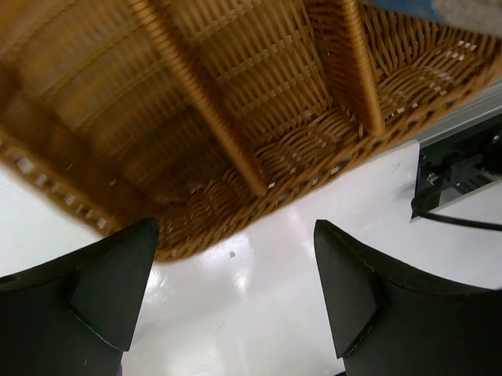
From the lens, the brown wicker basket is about 19 centimetres away.
